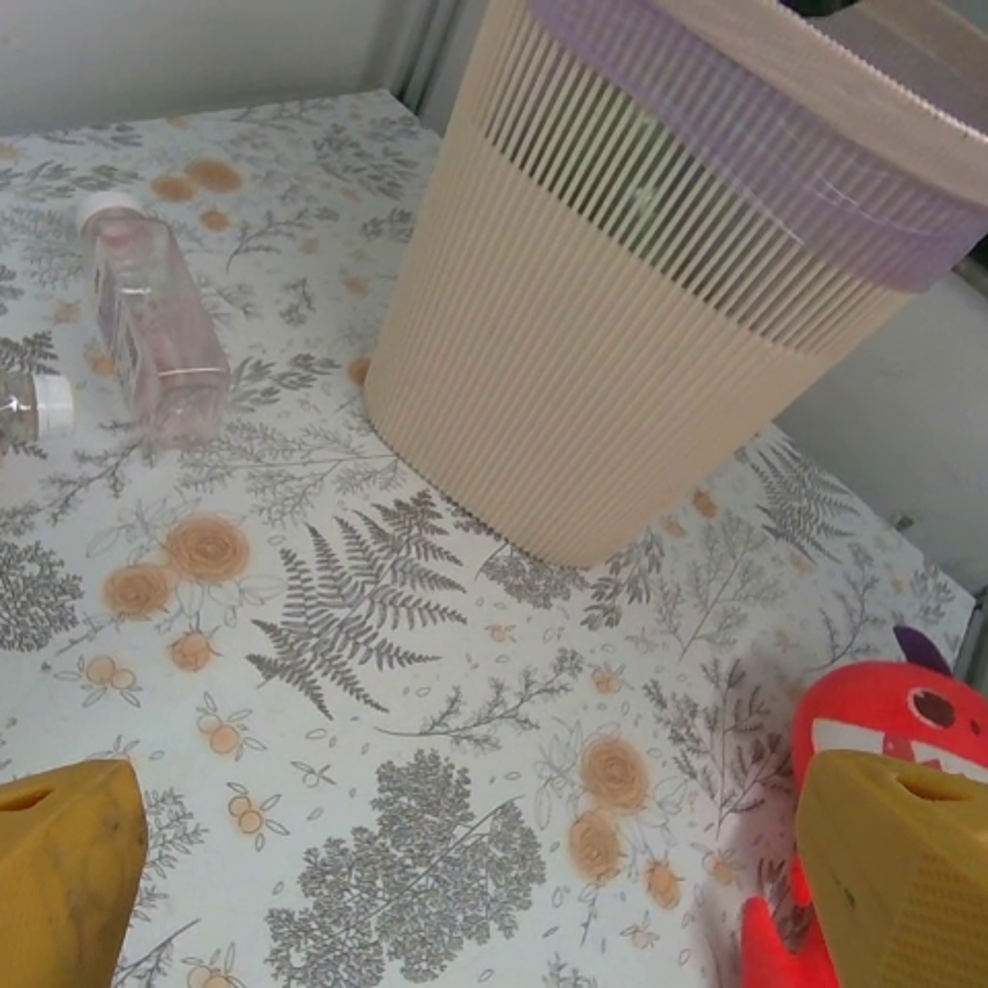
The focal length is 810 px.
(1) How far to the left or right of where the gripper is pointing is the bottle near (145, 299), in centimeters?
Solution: It comes to 16.1cm left.
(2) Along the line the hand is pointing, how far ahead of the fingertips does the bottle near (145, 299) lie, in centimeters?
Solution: It's 33.7cm.
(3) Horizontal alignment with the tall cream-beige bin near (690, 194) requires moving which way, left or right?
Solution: For the tall cream-beige bin near (690, 194), it's right.
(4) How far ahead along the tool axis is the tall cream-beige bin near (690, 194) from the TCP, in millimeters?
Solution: About 264mm, forward only.
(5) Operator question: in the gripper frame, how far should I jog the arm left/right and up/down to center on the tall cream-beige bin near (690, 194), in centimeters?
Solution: You'd move 8.7cm right and 4.3cm up.
